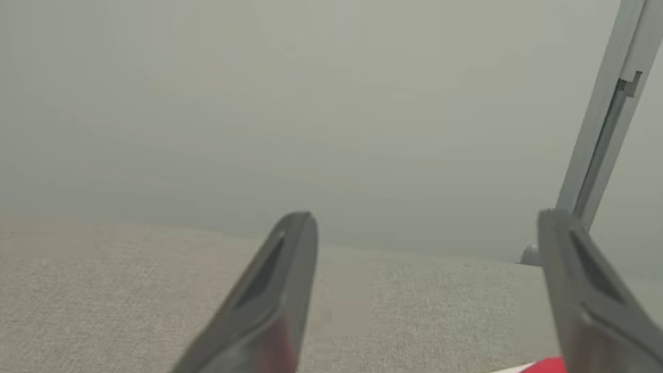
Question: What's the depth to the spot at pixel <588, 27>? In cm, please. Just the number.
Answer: 62.0

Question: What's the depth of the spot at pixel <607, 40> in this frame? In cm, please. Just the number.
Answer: 62.4

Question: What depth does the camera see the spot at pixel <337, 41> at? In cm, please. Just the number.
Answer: 65.0

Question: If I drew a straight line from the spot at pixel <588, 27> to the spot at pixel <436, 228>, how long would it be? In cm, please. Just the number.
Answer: 31.9

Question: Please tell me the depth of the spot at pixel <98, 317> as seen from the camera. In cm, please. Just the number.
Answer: 35.4

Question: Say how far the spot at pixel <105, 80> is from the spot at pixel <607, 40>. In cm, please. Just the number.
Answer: 58.8

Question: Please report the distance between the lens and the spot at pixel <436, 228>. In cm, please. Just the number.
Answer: 74.3

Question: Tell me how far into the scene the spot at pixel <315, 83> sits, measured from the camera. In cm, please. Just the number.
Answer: 67.2

